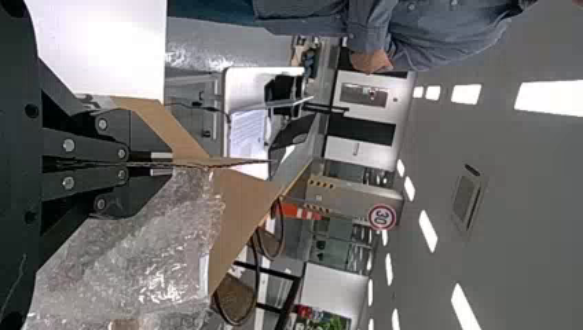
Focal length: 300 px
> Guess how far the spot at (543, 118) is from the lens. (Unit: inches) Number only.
103.8
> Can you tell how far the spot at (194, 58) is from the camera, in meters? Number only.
2.230
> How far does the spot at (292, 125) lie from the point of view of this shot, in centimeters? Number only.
170.8
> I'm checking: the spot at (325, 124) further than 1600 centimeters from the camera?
no
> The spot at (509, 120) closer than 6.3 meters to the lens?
yes
